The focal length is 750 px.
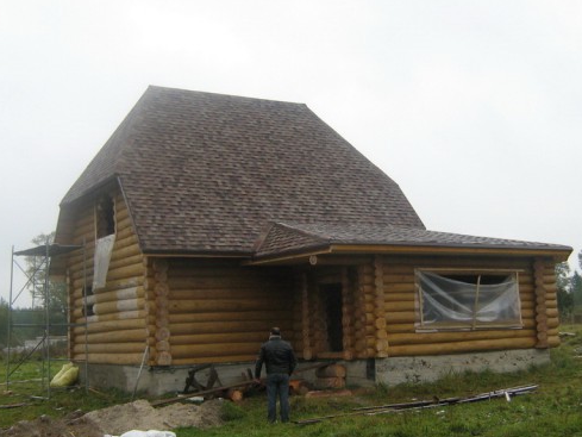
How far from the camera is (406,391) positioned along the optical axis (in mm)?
15257

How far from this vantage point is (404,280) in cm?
1636

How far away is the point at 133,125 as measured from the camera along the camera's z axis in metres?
20.2

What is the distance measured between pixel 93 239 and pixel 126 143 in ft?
9.69

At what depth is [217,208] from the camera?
59.8 ft

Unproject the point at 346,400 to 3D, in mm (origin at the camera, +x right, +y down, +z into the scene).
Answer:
(1062, 3456, 14240)

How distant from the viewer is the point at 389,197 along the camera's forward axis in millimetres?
21365

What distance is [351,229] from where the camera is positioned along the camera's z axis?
17.3 m

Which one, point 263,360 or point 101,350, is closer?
point 263,360

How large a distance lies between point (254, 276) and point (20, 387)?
31.0 ft

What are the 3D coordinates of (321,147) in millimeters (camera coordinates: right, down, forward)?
(929, -2142, 22683)

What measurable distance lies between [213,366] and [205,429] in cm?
447

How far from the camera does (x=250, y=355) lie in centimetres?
1757

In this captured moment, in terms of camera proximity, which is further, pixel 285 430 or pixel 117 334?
pixel 117 334

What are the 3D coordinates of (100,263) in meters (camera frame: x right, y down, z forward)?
(-4.88, 1.16, 19.36)

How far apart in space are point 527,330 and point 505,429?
27.8 ft

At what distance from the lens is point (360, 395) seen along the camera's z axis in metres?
15.0

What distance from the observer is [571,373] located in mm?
16524

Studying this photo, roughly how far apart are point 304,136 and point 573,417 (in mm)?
14074

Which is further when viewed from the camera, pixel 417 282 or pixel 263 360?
pixel 417 282

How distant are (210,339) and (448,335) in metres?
5.36

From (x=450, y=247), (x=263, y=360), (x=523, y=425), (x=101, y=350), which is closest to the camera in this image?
(x=523, y=425)

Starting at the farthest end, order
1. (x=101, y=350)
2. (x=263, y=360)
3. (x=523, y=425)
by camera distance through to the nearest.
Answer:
1. (x=101, y=350)
2. (x=263, y=360)
3. (x=523, y=425)
